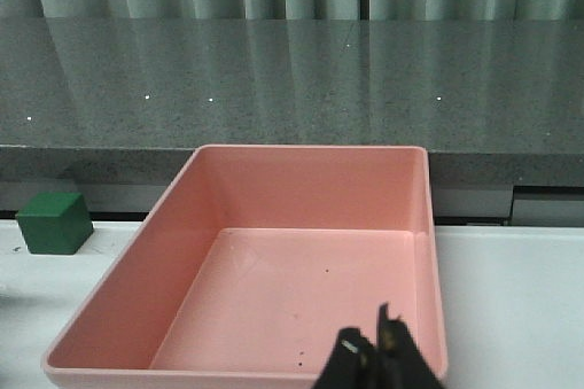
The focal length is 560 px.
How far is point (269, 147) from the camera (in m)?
0.59
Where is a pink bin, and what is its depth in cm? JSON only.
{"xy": [271, 249], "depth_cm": 60.1}
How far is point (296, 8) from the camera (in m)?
1.16
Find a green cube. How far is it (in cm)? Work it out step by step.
Position in the image: (54, 222)
Opposite edges: (54, 192), (54, 254)
Size in the image = 254 − 192 = 62 px
True size ≈ 6.7 cm
Distance from the camera = focal length × true size ÷ size in the image = 560 × 6.7 ÷ 62 = 60.5 cm
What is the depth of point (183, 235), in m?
0.53
